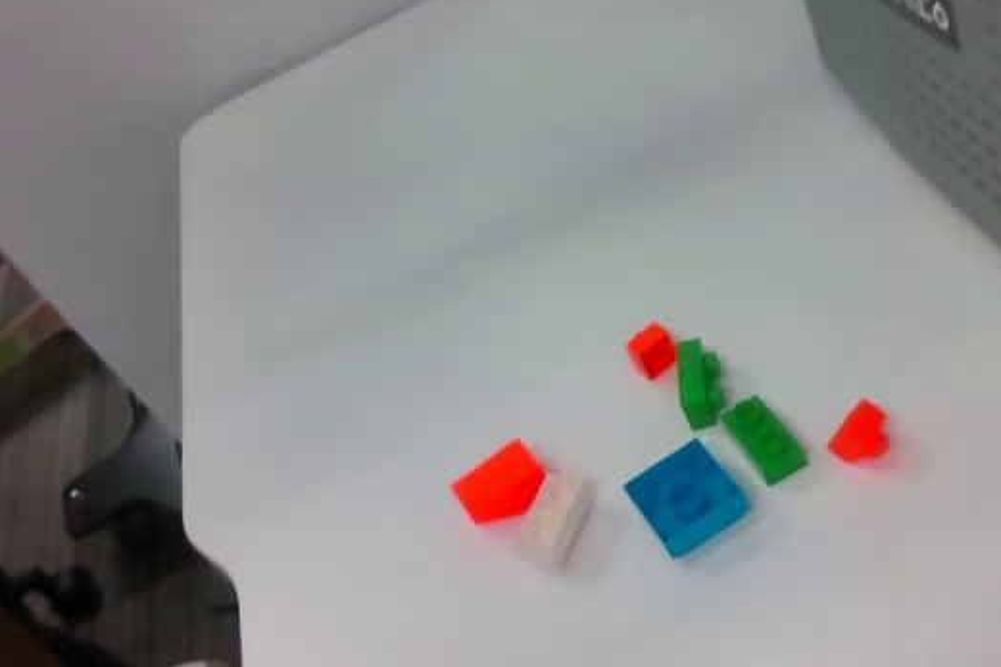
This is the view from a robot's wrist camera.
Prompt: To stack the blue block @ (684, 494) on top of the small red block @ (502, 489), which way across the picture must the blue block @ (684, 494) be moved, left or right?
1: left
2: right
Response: 1

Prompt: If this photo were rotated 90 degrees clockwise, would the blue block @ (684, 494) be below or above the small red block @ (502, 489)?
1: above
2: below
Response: 2

